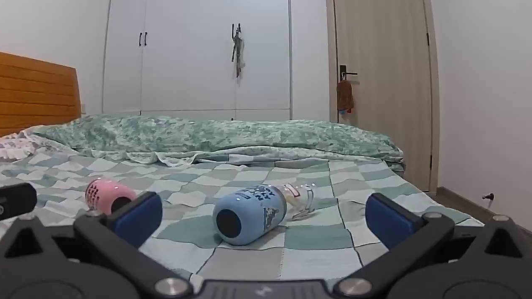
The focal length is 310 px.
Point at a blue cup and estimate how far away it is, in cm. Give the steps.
Position in the image: (243, 215)
Edges: (241, 190), (259, 237)
Size in pixels = √((259 − 241)² + (237 − 190)²) = 50 px
True size ≈ 7.4 cm
Distance = focal length × true size ÷ size in pixels = 310 × 7.4 ÷ 50 = 45.9 cm
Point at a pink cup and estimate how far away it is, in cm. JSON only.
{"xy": [106, 196], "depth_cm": 46.9}
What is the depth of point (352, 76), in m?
2.338
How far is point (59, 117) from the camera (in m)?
1.893
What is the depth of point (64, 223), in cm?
43.5
